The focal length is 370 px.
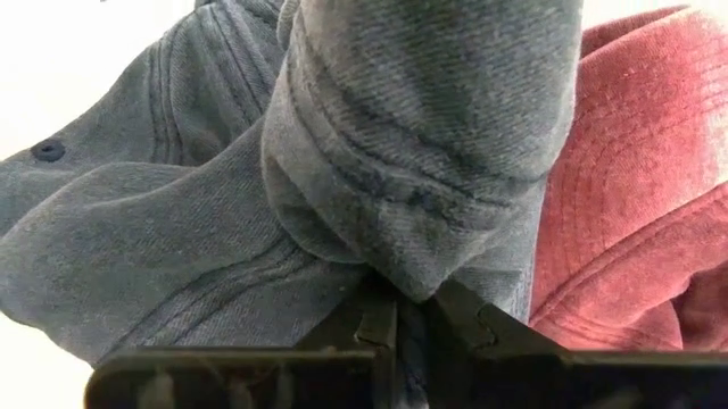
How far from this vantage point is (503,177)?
7.5 centimetres

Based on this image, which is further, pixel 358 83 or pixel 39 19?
pixel 39 19

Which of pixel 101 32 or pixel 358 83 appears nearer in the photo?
pixel 358 83

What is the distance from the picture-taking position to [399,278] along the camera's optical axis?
0.081 metres

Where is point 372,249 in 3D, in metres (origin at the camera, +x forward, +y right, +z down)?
(0.080, 0.001, 0.009)

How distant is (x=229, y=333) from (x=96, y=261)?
45 millimetres

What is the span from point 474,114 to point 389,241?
3.1 centimetres

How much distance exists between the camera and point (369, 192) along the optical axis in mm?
77

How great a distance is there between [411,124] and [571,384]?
0.051 m

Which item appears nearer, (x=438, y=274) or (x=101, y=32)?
(x=438, y=274)

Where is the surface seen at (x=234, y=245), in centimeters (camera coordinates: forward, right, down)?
(10.0, -3.6, 1.0)

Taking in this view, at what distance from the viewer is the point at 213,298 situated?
98mm

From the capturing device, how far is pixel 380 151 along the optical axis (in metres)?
0.074

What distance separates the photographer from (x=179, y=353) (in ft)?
0.113

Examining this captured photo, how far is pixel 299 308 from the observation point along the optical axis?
0.315ft

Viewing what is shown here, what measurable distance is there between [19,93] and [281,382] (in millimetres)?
303

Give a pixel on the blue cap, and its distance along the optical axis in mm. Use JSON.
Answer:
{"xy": [228, 227], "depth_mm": 101}

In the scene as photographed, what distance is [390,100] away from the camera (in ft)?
0.230
